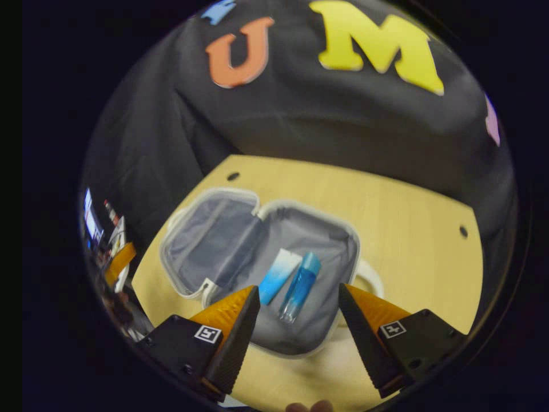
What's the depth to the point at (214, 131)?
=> Approx. 0.643 m
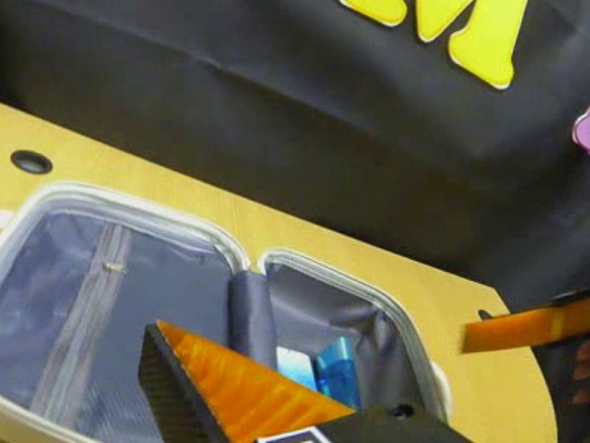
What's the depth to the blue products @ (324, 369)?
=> Approx. 0.458 m
